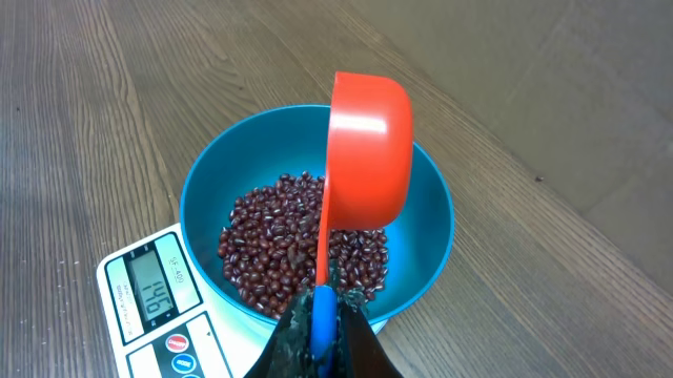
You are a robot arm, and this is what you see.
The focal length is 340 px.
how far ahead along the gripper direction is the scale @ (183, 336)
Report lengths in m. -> 0.096 m
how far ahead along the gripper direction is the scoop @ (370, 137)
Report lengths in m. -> 0.034 m
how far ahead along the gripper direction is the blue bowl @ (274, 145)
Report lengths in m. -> 0.191 m
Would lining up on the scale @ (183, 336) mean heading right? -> nope
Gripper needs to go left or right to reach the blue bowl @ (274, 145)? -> left
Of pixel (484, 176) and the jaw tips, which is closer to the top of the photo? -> pixel (484, 176)
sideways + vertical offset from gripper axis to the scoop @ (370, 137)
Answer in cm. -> 1.2 cm right, 4.1 cm up
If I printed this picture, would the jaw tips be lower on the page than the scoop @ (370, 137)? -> yep
